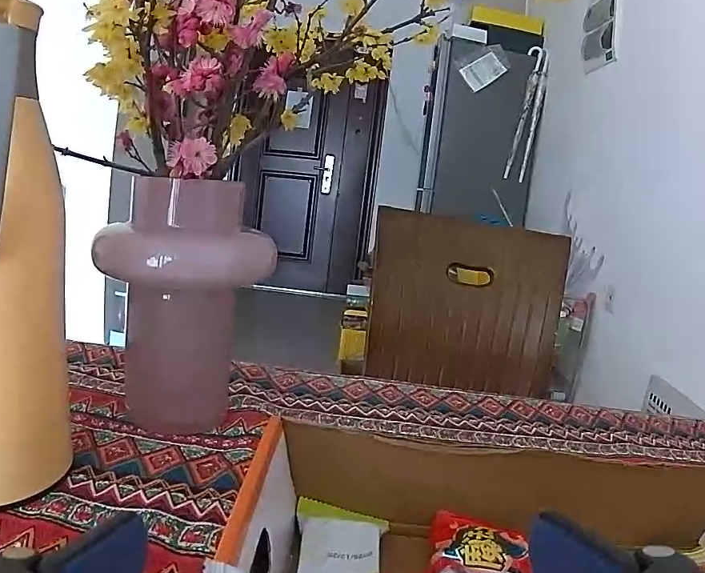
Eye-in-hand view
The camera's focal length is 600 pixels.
Is the point at x=667, y=6 less than 990 millimetres out from the lens?
a. Yes b. No
b
Where along the depth axis is the point at x=434, y=190, counting from the camera?
a. 3018 millimetres b. 1458 millimetres c. 2098 millimetres d. 4342 millimetres
a
i need the depth for the point at x=526, y=330
a. 1151 millimetres b. 558 millimetres c. 801 millimetres
a
What's the depth of the point at x=270, y=269 in this frame?
a. 108 millimetres b. 225 millimetres c. 466 millimetres
c
How far from the camera would you say the point at x=36, y=150 is?
a. 307 millimetres b. 151 millimetres c. 75 millimetres
a
Camera-to-point at x=224, y=120 range?
a. 243 millimetres b. 410 millimetres
b
what is distance of the point at x=298, y=242 to the camera
a. 2957 millimetres b. 4728 millimetres c. 7559 millimetres d. 12086 millimetres
b
